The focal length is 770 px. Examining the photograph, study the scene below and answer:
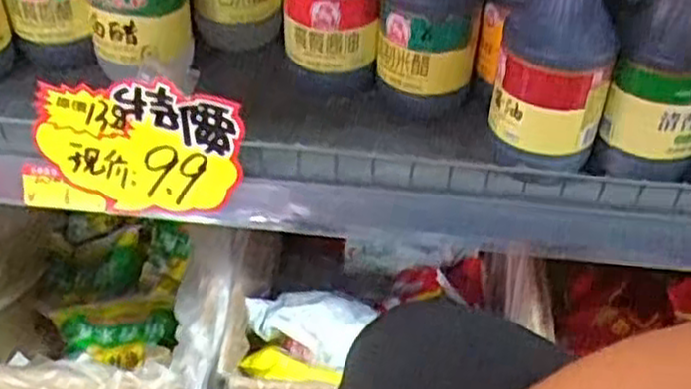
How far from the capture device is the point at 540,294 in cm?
67.1

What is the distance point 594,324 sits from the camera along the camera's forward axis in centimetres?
78.7

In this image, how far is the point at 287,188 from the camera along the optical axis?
616 mm

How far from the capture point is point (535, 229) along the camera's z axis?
23.93 inches

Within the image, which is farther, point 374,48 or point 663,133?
point 374,48

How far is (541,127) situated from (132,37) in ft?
1.127

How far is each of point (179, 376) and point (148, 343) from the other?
21.3cm

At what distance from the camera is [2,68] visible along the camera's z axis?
2.302ft

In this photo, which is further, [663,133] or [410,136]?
[410,136]

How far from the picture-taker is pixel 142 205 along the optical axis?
0.625 metres

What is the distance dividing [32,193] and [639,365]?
0.487 metres

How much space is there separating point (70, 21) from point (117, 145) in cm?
14.4

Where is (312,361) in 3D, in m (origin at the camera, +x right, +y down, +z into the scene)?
(-0.028, 0.144, 0.671)

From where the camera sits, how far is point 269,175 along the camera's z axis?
61.1cm

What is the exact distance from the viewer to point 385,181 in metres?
0.605

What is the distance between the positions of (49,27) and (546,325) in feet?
1.654

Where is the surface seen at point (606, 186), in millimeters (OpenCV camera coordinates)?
(203, -7, 591)

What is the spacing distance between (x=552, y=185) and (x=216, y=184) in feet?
0.861

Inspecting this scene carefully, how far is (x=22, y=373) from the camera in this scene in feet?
1.992

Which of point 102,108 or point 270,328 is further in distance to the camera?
point 270,328

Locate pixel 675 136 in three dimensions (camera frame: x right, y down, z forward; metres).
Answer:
(0.258, -0.045, 0.589)
